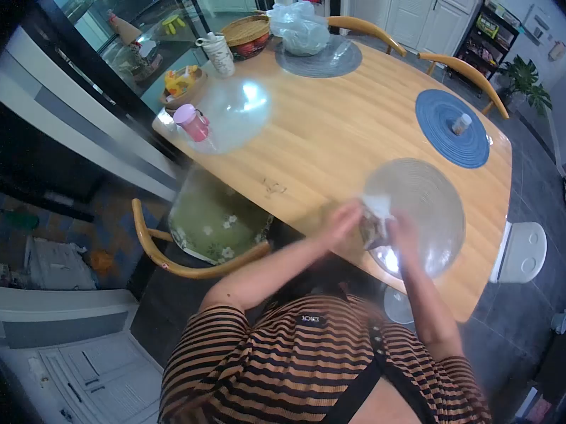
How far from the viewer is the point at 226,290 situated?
0.332m

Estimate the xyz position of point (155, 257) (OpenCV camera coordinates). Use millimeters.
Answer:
(-401, 139, 589)

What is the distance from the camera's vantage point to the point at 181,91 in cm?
66.8

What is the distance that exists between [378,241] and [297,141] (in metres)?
0.363

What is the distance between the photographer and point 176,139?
0.681 meters

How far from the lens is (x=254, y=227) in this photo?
34.97 inches

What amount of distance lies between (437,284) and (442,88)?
29.52 inches

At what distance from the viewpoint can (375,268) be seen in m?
0.511

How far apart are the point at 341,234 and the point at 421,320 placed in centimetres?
23.3

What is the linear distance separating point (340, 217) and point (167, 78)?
768mm

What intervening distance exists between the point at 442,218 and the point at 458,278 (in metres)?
0.190

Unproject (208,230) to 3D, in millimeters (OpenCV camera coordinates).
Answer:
(-323, 78, 906)

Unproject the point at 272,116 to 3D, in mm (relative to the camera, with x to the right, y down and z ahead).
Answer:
(-35, -301, 641)

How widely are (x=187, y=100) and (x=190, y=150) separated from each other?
0.710 feet

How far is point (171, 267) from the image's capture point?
0.574 metres

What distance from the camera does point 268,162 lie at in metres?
0.615

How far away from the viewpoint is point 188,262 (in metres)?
1.165

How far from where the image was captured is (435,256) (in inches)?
19.42
